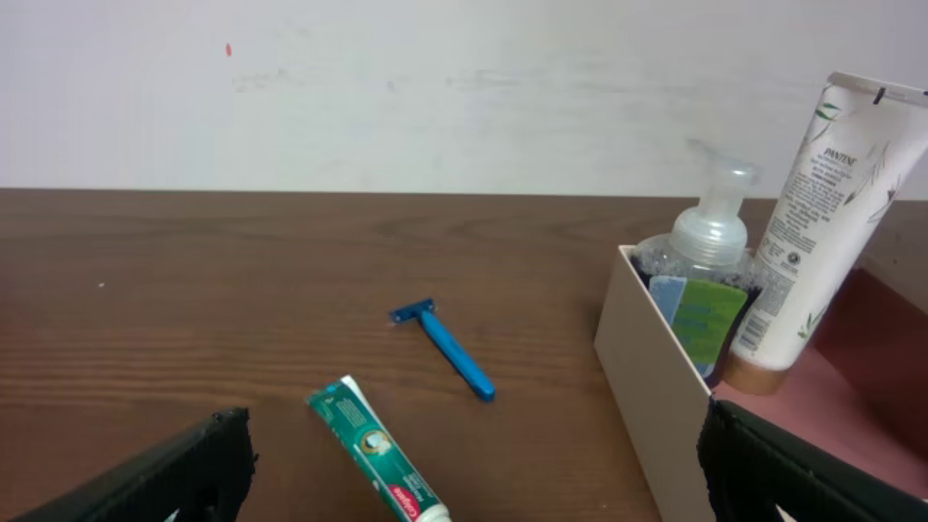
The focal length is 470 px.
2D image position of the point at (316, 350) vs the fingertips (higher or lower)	higher
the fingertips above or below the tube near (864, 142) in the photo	below
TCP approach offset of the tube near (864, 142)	7in
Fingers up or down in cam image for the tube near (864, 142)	up
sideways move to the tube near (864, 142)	9in to the right
